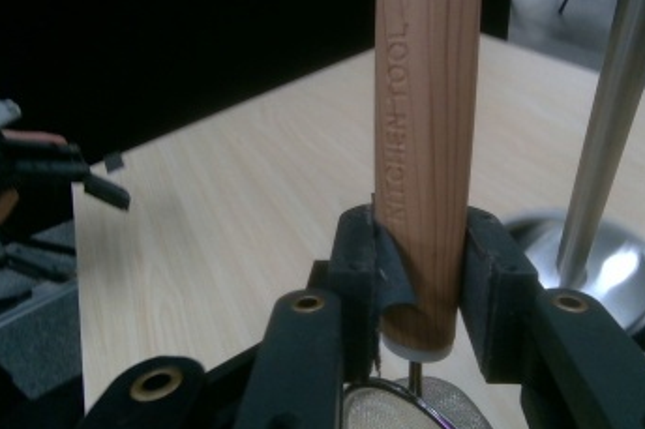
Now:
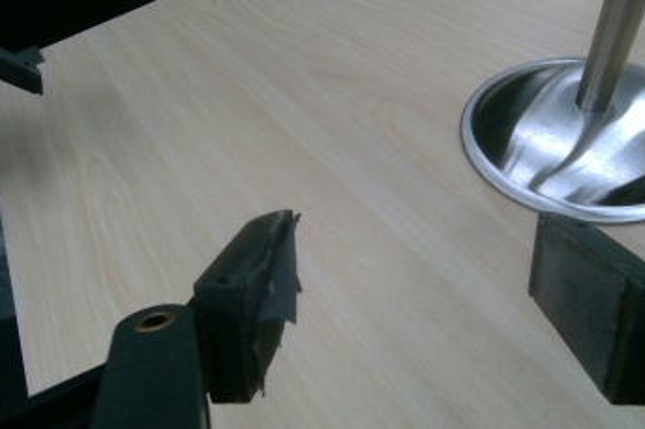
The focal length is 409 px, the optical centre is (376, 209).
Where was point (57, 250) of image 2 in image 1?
[121, 351]
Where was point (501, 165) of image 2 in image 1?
hidden
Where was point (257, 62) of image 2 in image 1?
[296, 186]
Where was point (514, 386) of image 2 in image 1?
out of view
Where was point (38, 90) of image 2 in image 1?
[125, 207]
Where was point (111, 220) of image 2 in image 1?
[166, 328]
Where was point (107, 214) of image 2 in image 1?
[163, 322]
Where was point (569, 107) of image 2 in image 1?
[550, 266]
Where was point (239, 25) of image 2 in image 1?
[283, 146]
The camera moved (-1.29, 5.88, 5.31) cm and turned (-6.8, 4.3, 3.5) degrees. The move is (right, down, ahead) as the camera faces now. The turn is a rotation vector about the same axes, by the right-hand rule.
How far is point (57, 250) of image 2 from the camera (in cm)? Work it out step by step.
Same point in image 1: (121, 351)
Lens distortion: small
Corrected for the turn = (121, 351) rotated by (6.8, -4.3, -3.5) degrees = (95, 320)
Shift in y = 320 - 250 = 70 px
Pixels from centre = 320 - 209 = 111 px
Depth = (focal length · move down - pixels from centre · move ahead) / shift = (409 · 5.88 - 111 · 5.31) / 70 = (2404.92 - 589.41) / 70 = 1815.51 / 70 = 25.9 cm
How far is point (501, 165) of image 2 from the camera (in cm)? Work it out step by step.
Same point in image 1: hidden, so can't triangulate
Depth by eye ≈ 23.1 cm
